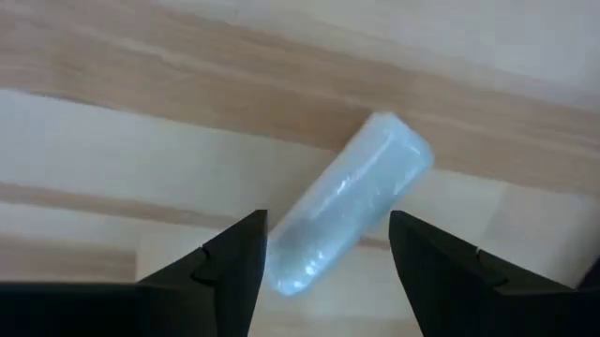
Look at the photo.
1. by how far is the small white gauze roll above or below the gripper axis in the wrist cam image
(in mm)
up 3
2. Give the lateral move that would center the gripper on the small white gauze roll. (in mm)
right 7
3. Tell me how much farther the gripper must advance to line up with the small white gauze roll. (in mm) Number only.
9
